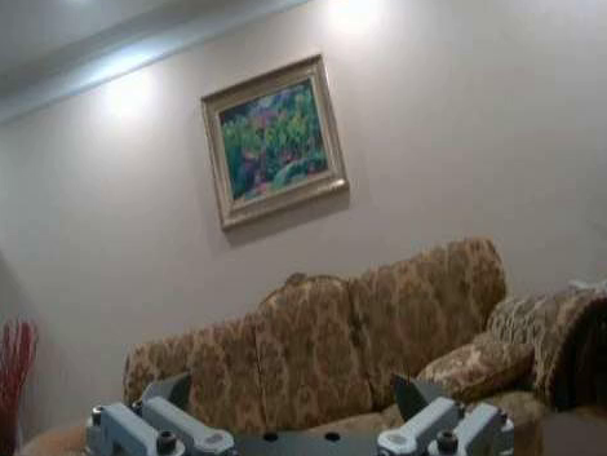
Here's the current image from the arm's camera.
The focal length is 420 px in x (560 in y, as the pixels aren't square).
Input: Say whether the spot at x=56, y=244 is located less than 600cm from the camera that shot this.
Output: yes
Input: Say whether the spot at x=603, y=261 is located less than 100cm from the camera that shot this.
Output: no
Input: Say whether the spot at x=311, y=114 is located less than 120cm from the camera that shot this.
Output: no
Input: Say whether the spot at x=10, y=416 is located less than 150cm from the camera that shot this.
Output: no
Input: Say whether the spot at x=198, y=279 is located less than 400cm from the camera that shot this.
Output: yes
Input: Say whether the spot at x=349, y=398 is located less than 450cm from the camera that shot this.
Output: yes
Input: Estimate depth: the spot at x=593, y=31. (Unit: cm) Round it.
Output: 269cm
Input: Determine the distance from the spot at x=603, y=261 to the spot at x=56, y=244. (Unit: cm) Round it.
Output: 340cm
